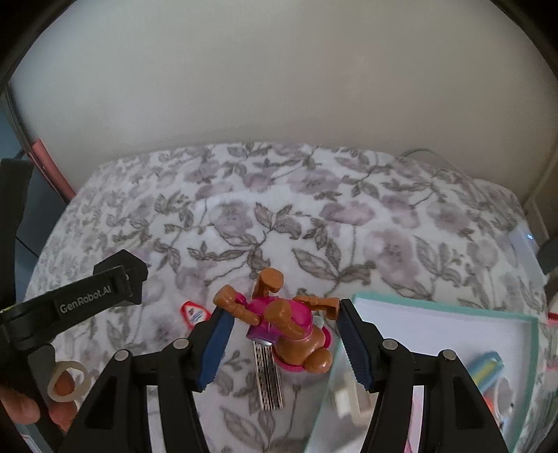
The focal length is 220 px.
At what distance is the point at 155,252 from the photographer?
275 millimetres

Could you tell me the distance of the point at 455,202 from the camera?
10.10 inches

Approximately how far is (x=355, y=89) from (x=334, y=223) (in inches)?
9.70

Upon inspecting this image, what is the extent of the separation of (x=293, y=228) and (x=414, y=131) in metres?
0.298

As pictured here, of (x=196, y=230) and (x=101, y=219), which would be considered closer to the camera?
(x=196, y=230)

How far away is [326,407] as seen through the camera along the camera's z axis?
0.156m

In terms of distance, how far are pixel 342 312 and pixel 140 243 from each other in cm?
33.1

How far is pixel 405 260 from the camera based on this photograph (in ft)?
0.735

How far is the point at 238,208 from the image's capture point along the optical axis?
0.293 metres

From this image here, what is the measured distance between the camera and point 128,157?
50.6 centimetres

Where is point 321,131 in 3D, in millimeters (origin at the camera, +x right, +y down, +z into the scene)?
(74, -216, 361)

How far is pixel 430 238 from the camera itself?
0.761 ft

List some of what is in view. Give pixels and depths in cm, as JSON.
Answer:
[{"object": "teal-rimmed box", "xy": [435, 312], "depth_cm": 17.5}, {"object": "patterned metal strip", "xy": [268, 379], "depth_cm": 16.9}, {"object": "blanket", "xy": [314, 216], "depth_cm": 27.5}]

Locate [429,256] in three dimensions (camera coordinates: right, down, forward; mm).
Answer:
(180, 13, 220)

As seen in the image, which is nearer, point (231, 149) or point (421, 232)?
point (421, 232)

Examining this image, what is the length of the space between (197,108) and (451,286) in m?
0.556

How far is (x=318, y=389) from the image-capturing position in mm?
170

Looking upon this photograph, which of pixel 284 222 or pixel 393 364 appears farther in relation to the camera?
pixel 284 222
